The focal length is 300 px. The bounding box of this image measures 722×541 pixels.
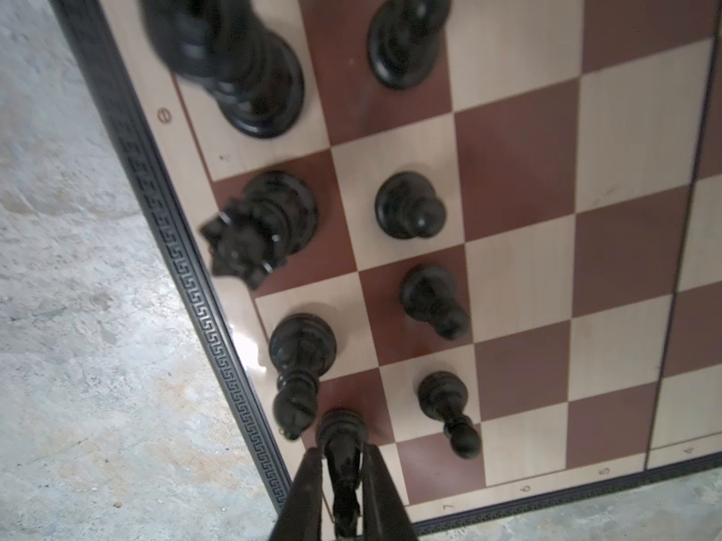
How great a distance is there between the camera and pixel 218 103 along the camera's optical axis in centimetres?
6.7

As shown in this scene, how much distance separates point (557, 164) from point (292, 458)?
0.12 metres

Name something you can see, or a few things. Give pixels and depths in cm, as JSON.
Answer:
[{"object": "board", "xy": [520, 140], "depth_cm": 8.3}]

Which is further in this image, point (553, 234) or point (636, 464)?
point (636, 464)

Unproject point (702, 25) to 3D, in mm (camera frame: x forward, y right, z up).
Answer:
(80, 78, 53)

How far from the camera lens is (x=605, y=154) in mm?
86

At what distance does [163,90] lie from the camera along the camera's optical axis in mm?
70

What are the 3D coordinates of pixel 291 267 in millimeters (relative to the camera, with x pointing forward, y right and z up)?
(85, -20, 0)

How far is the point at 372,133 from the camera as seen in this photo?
7.8 cm

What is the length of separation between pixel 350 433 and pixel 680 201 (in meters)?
0.11

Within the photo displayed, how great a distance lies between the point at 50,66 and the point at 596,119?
0.14 metres

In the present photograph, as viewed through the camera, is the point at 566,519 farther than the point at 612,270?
Yes

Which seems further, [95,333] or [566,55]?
[95,333]

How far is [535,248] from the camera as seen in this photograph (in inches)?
3.61

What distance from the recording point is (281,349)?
0.08 metres

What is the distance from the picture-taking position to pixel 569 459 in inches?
4.68

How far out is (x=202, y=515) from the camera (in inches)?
5.11
